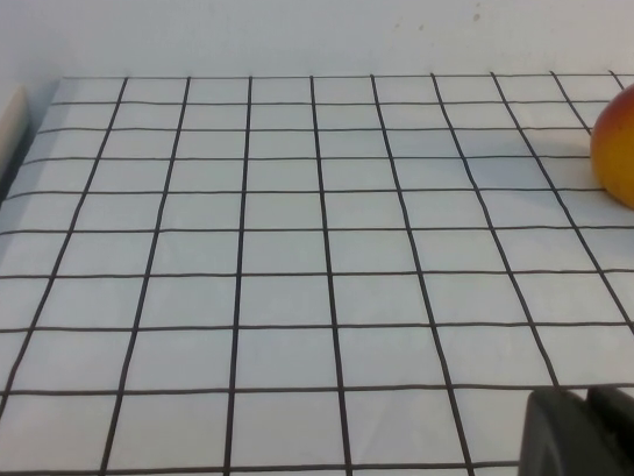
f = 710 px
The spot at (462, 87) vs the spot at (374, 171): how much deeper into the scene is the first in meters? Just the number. 0.097
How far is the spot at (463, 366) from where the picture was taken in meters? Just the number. 0.323
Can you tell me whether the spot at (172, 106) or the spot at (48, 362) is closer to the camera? spot at (48, 362)
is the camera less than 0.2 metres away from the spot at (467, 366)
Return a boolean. False
